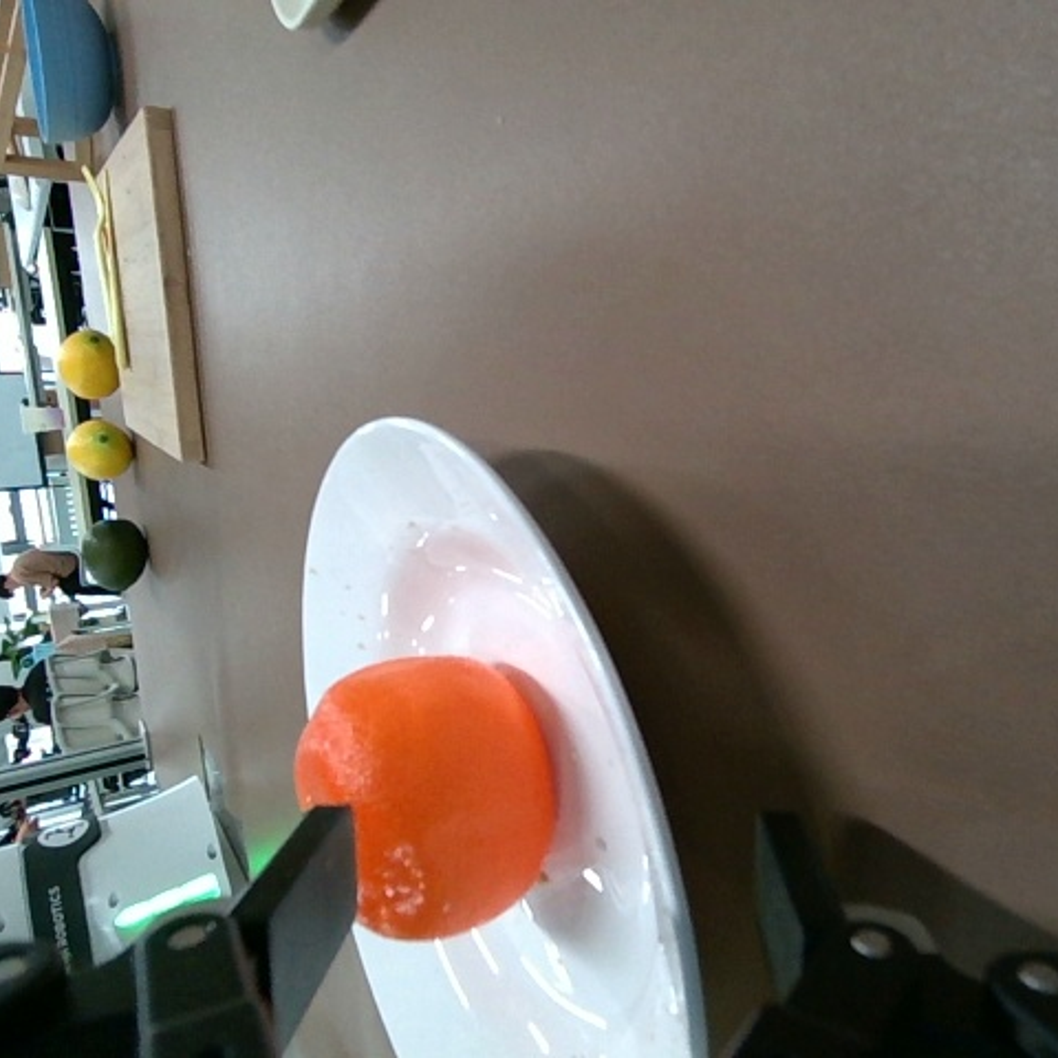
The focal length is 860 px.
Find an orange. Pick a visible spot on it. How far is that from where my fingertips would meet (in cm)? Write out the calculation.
Where the fingertips would meet: pixel (560, 843), depth ≈ 16.4 cm
Orange: pixel (426, 743), depth ≈ 20.6 cm
Ahead = object depth − fingertip depth = 20.6 − 16.4 = 4.2 cm
Right of the fingertips ≈ -3.5 cm
Down from the fingertips ≈ -0.9 cm
Straight-line distance = √(ahead² + right² + down²) = √(4.2² + (-3.5)² + (-0.9)²) = 5.5 cm
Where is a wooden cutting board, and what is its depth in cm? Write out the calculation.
Pixel: (142, 166)
Edge pixels: (134, 118), (166, 450)
Span in pixels = √((166 − 134)² + (450 − 118)²) = 334 px
Real span ≈ 23.6 cm
Depth = focal length × real span ÷ span in pixels = 860 × 23.6 ÷ 334 = 60.8 cm
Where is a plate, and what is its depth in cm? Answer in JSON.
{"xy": [426, 556], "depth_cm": 25.4}
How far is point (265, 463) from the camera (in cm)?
47.5
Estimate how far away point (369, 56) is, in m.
0.29
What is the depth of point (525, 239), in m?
0.22
